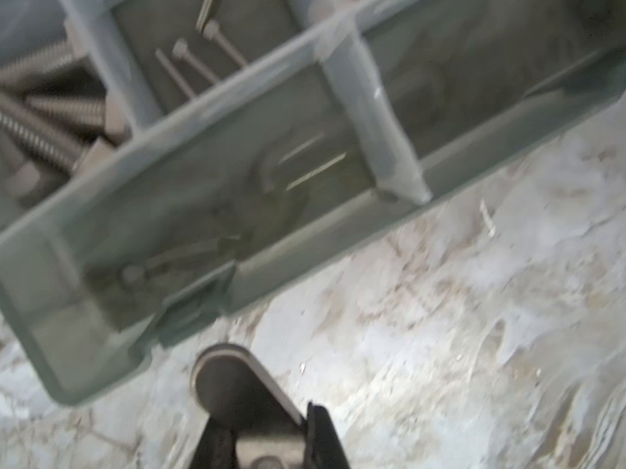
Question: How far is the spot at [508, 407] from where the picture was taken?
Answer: roughly 21.1 cm

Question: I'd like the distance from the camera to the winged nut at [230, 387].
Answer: roughly 9.1 cm

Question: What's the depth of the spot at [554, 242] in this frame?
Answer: roughly 20.1 cm

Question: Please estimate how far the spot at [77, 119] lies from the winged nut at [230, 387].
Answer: roughly 12.5 cm

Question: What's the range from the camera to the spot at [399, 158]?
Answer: roughly 13.6 cm

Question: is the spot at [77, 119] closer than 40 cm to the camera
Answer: yes

